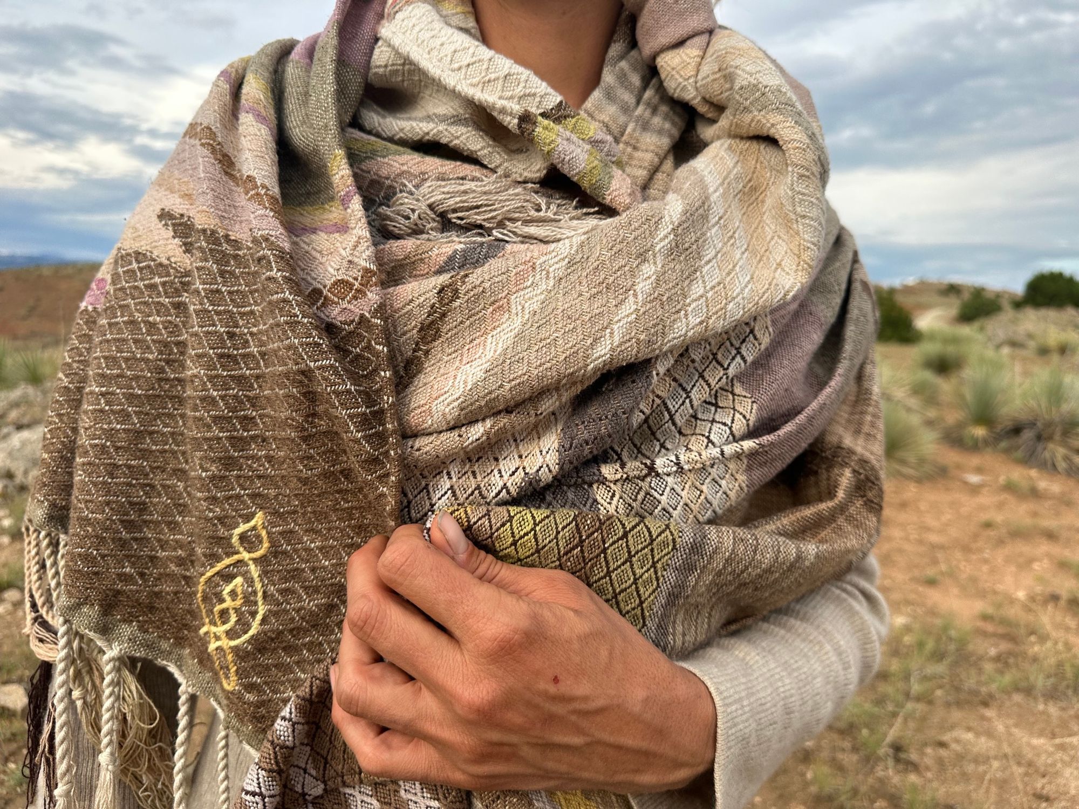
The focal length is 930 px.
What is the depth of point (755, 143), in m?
0.51
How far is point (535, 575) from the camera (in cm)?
39.5
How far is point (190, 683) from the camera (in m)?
0.46
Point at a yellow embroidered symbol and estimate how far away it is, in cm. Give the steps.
Location: (233, 600)
Endpoints: (224, 688), (259, 511)
Apparent size = sqrt((259 - 224)^2 + (688 - 511)^2) = 180 px
Physical size ≈ 8.5 cm
Depth = focal length * physical size / apparent size = 930 * 8.5 / 180 = 43.9 cm
